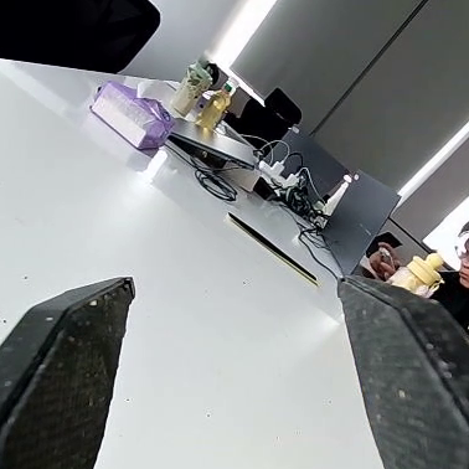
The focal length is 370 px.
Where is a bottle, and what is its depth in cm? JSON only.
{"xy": [421, 278], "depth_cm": 82.3}
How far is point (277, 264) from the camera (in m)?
0.638
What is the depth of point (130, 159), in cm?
54.3
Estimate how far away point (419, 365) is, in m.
0.061
